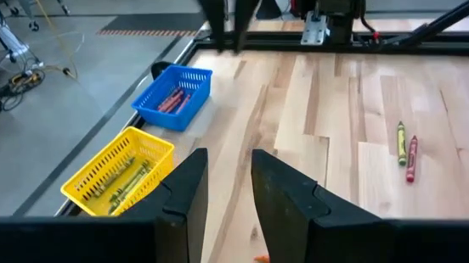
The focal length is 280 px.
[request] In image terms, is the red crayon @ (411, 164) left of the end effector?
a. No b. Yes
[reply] a
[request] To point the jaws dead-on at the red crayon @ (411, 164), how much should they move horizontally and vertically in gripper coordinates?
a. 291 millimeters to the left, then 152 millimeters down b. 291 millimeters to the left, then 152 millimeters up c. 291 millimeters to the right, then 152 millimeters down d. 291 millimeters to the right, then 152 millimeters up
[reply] c
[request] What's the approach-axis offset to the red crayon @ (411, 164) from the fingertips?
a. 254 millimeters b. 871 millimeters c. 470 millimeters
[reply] a
